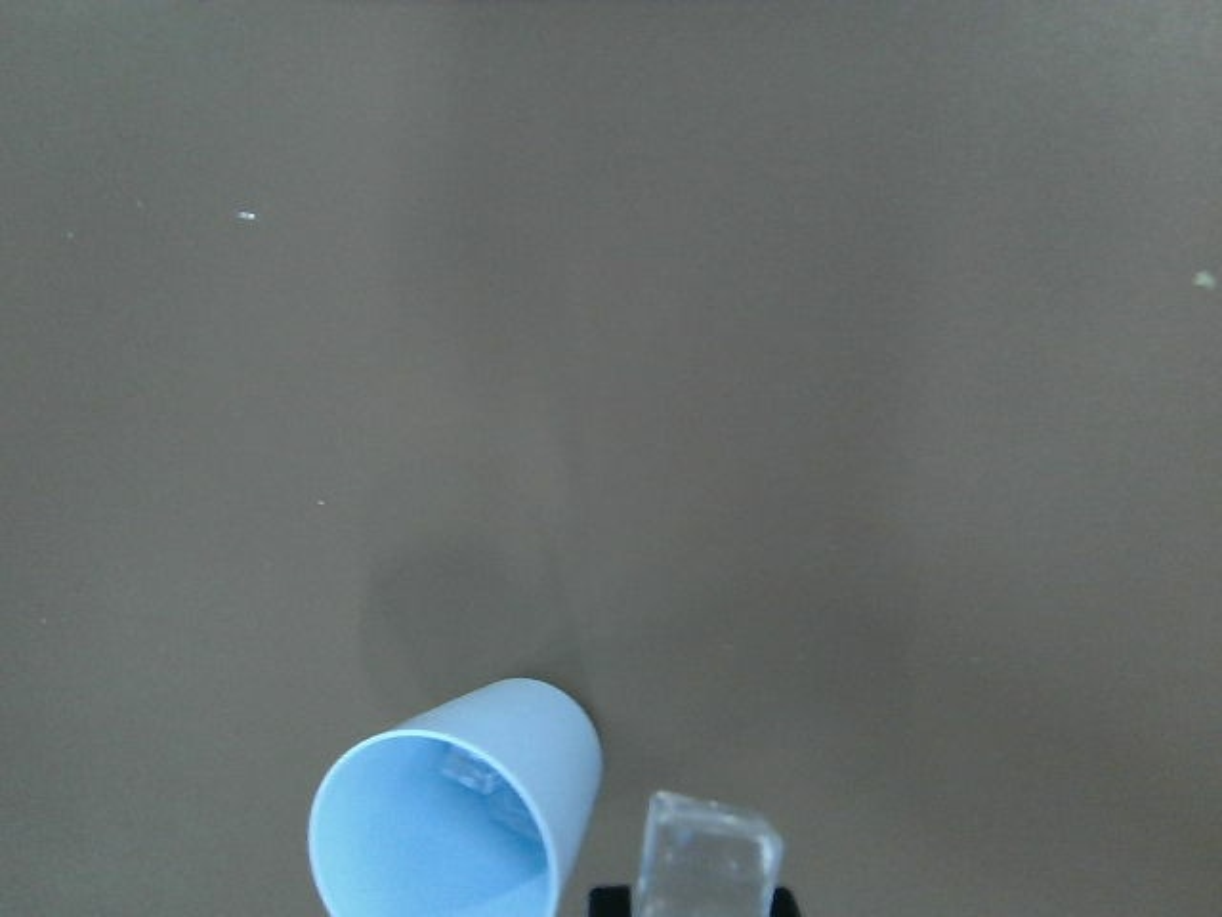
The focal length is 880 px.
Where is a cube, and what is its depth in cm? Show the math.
Position in the image: (707, 860)
Endpoints: (642, 853), (778, 875)
Size in the image = sqrt((778 - 642)^2 + (875 - 853)^2) = 138 px
True size: about 2.5 cm
Depth = focal length * true size / size in the image = 880 * 2.5 / 138 = 15.9 cm
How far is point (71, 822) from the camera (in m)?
0.391
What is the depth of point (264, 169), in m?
0.345
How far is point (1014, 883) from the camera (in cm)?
28.7
